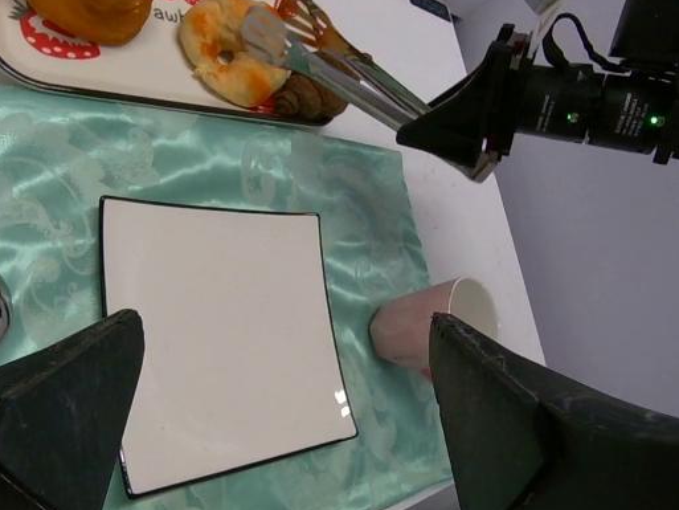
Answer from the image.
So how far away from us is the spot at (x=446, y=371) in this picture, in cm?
About 13.3 cm.

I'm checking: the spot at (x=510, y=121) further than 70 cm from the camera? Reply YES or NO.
NO.

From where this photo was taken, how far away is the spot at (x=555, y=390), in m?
About 0.092 m.

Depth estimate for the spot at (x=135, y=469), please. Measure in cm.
About 33.7 cm.

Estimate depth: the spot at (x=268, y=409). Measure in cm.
About 42.7 cm.

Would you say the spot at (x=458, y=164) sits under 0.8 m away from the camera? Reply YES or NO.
YES.

